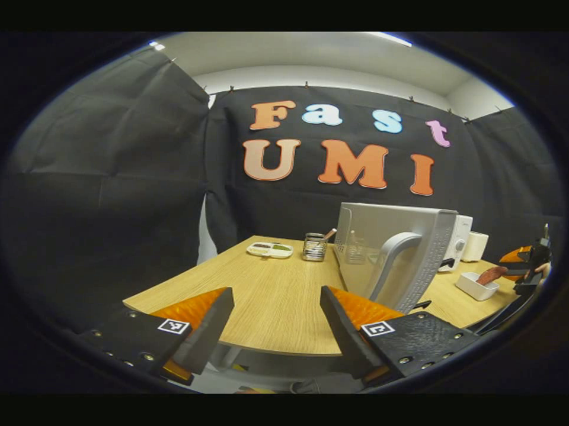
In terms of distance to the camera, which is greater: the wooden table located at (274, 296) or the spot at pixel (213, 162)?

The spot at pixel (213, 162).

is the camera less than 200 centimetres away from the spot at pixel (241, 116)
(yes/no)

Yes.

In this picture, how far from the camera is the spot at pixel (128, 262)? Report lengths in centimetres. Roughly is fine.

60 centimetres.

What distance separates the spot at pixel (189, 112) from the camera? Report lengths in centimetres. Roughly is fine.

88 centimetres.

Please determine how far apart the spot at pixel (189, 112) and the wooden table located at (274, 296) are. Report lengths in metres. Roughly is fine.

1.16 metres.

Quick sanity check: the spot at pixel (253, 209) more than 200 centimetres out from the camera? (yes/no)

No.

